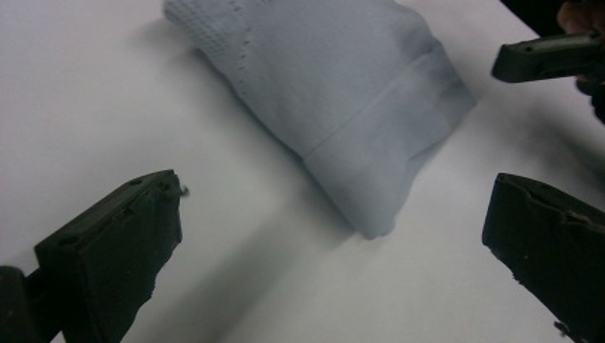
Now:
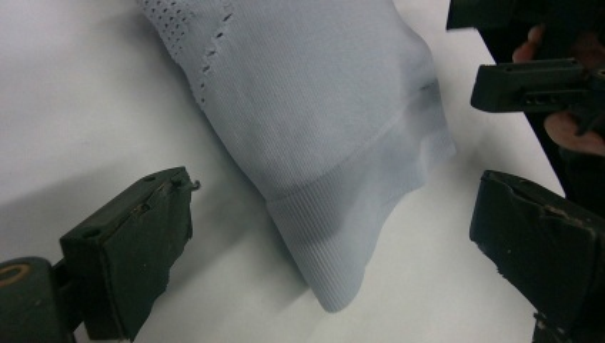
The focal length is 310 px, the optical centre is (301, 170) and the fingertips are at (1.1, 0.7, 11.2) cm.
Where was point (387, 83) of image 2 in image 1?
[382, 49]
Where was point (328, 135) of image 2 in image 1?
[338, 95]
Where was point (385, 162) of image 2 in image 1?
[398, 114]
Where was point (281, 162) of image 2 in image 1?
[306, 121]
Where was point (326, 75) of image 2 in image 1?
[326, 50]
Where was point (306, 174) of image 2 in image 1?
[327, 127]
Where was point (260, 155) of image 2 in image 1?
[289, 120]
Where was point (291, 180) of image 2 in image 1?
[317, 134]
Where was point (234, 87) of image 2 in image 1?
[262, 76]
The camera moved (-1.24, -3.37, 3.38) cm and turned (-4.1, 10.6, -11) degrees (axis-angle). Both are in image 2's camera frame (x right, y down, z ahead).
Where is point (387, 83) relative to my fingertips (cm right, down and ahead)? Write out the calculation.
Same point in image 1: (382, 49)
Lens distortion: small
Corrected for the turn = (382, 49) rotated by (4.1, -10.6, 11) degrees = (348, 40)
Disparity in y = 40 - 83 = -43 px
Pixels from centre = 40 - 170 = -130 px
Depth = (focal length × move down - pixels from centre × move ahead) / disparity = (310 × (-3.37) - (-130) × 3.38) / (-43) = (-1044.7 - (-439.4)) / (-43) = -605.3 / (-43) = 14.1 cm
Right of the camera = (x - centre x) × depth / focal length = (387 - 301) × 14.1 / 310 = 3.9 cm
Down from the camera = (y - centre y) × depth / focal length = (83 - 170) × 14.1 / 310 = -4.0 cm
From the fingertips = (right, down, depth) - fingertips = (3.9, -4.0, 14.1) - (1.1, 0.7, 11.2) = (2.8, -4.7, 2.9) cm
Between the fingers? no
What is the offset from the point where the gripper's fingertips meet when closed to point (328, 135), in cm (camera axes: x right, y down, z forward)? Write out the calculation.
Same point in image 1: (338, 95)
Lens distortion: small
Corrected for the turn = (338, 95) rotated by (4.1, -10.6, 11) degrees = (297, 75)
Disparity in y = 75 - 135 = -60 px
Pixels from centre = 75 - 170 = -95 px
Depth = (focal length × move down - pixels from centre × move ahead) / disparity = (310 × (-3.37) - (-95) × 3.38) / (-60) = (-1044.7 - (-321.1)) / (-60) = -723.6 / (-60) = 12.1 cm
Right of the camera = (x - centre x) × depth / focal length = (328 - 301) × 12.1 / 310 = 1.1 cm
Down from the camera = (y - centre y) × depth / focal length = (135 - 170) × 12.1 / 310 = -1.4 cm
From the fingertips = (right, down, depth) - fingertips = (1.1, -1.4, 12.1) - (1.1, 0.7, 11.2) = (0.0, -2.1, 0.9) cm
Between the fingers? maybe
